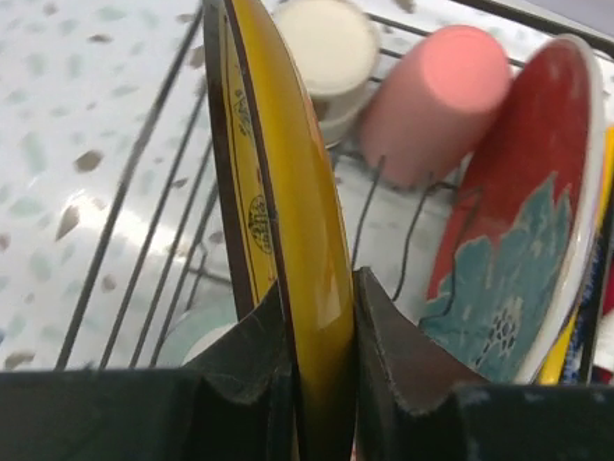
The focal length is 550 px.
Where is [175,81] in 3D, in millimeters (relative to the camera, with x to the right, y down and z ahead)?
(-99, -112, 414)

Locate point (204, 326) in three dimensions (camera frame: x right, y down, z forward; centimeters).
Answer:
(-5.9, 5.5, 32.3)

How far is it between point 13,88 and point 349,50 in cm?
25.9

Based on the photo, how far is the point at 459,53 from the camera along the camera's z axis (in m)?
0.288

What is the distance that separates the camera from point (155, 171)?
15.80 inches

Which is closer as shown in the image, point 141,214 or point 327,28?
point 327,28

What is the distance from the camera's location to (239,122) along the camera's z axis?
20.0 centimetres

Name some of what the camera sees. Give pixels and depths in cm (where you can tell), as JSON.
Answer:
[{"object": "amber plate", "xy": [274, 220]}, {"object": "teal flower", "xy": [518, 228], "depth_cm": 28.6}, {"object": "pink cup", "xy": [441, 101], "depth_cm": 28.7}]

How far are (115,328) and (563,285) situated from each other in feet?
0.977

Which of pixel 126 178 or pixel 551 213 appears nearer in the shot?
pixel 551 213

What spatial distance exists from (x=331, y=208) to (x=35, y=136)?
364 mm

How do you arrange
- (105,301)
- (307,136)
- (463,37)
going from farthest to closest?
(105,301)
(463,37)
(307,136)

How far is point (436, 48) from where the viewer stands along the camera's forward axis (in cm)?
28.9

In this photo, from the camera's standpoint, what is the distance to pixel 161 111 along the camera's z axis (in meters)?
0.408

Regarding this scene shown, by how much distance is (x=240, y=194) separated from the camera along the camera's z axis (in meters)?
0.212

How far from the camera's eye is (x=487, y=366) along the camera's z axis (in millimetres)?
272

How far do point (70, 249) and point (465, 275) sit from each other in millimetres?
269

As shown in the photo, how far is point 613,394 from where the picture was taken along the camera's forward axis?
32 millimetres
